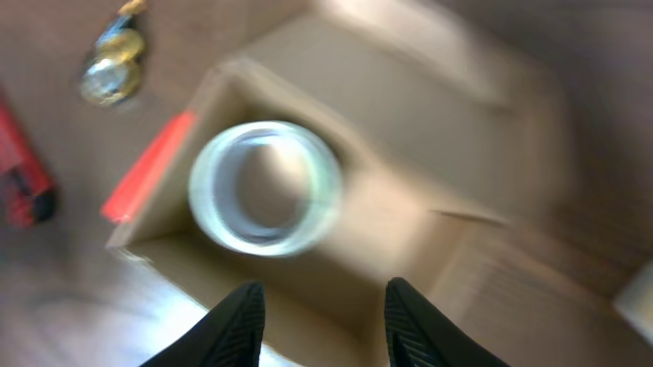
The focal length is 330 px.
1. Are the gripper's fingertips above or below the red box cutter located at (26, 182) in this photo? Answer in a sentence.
The gripper's fingertips appear below the red box cutter located at (26, 182) in the photo.
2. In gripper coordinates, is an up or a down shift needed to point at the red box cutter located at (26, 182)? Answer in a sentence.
To aim directly at the red box cutter located at (26, 182), the end effector must shift, in its own frame, down.
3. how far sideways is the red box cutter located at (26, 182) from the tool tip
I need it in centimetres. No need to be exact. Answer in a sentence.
For the fingers to line up with the red box cutter located at (26, 182), the hand should shift 26 cm to the left.
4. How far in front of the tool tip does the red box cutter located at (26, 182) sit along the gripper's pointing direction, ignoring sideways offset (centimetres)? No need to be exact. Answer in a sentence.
In the gripper's forward direction, the gap from the tips to the red box cutter located at (26, 182) measures 19 cm.
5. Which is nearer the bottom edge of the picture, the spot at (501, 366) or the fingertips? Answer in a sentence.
The spot at (501, 366) is nearer the bottom of the picture than the fingertips.
